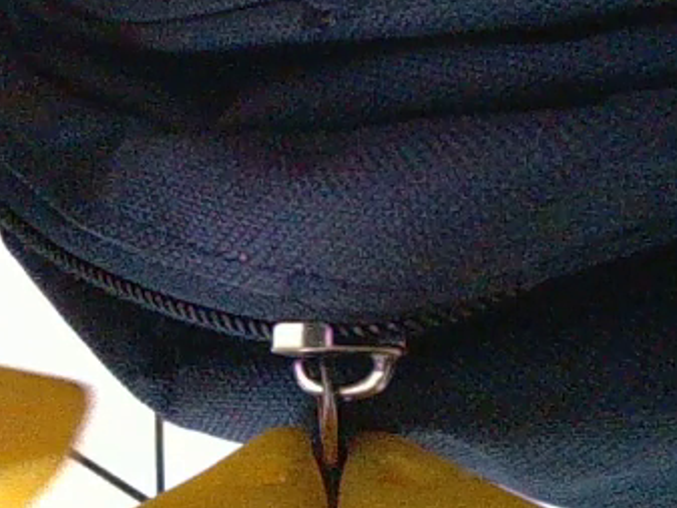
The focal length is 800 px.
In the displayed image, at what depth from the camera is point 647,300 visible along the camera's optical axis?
0.10 metres

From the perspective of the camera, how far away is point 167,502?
7.6 centimetres

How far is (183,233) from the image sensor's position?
88 mm

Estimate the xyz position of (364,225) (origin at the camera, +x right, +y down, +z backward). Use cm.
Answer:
(0.3, -0.3, -8.0)

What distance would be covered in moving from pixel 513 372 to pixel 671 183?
0.03m

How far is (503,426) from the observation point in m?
0.10

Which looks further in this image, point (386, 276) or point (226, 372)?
point (226, 372)

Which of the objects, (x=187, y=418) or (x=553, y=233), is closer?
(x=553, y=233)

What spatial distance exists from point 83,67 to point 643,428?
3.68 inches

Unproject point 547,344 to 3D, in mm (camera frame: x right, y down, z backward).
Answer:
(25, 11, -96)

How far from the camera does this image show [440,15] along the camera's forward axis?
93 mm

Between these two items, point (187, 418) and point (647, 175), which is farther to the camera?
point (187, 418)

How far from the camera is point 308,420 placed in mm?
94

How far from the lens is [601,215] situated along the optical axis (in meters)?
0.08

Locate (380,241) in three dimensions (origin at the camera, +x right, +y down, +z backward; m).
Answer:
(0.004, -0.001, -0.080)

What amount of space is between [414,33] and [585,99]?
0.072 feet

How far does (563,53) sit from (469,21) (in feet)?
0.04

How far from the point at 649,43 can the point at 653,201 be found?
1.7cm

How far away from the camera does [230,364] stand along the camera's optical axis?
0.10 metres

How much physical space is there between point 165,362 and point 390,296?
0.122ft

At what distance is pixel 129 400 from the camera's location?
0.24 metres
